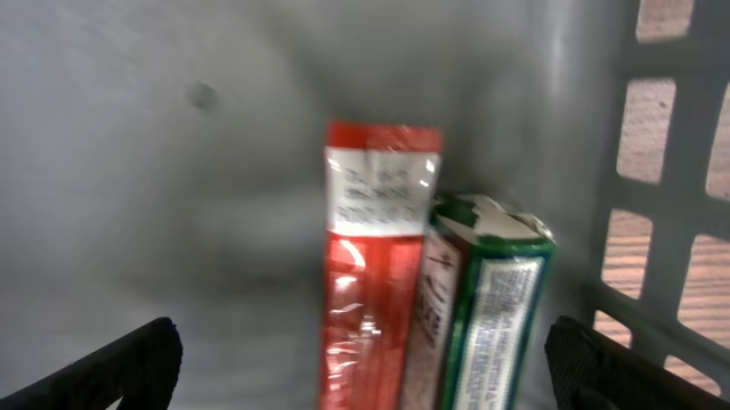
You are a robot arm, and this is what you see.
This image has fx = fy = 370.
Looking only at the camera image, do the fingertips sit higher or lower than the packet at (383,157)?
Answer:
In the camera image, the fingertips appear lower than the packet at (383,157).
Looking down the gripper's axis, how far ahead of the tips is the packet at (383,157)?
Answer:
Still 1.2 in.
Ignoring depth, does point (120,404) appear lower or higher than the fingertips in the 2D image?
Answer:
Point (120,404) is lower in the 2D image.
